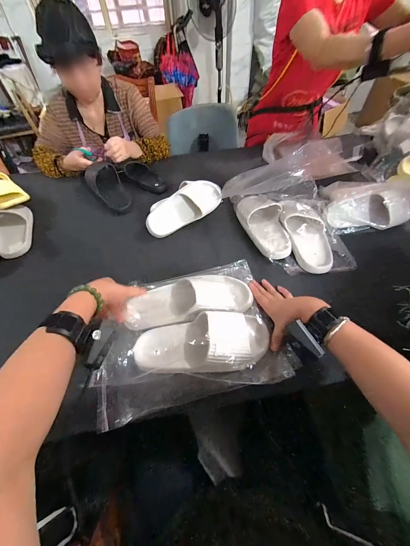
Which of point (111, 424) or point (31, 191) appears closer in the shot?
point (111, 424)

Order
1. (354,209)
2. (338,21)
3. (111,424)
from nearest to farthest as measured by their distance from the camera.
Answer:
(111,424)
(354,209)
(338,21)

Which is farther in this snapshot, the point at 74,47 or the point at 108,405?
the point at 74,47

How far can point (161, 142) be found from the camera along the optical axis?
3.129 ft

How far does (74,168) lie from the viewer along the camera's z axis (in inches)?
34.31

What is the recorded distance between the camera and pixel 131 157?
2.799 feet

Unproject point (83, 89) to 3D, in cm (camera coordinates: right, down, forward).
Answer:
(-43.7, -65.8, 80.1)

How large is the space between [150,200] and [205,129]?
99.7 centimetres

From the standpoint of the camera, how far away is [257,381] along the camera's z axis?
41.0 cm

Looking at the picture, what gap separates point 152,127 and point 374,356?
1135mm

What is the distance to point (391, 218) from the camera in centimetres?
61.2

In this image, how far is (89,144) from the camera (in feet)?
3.290

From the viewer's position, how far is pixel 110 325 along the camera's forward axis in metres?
0.350

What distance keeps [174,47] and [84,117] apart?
182.3 cm

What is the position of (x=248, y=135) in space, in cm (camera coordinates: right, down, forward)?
(20.5, -64.3, 104.2)

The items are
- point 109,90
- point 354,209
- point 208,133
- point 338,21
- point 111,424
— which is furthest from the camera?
point 208,133

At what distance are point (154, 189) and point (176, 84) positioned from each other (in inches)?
81.04

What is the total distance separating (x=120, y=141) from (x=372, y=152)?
921 mm

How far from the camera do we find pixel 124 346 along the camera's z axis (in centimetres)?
47.8

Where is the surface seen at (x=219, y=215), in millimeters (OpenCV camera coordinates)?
(49, -190, 737)

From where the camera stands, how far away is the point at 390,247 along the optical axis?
75.4 centimetres

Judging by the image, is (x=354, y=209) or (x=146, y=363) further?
(x=354, y=209)

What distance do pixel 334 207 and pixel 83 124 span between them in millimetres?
1041
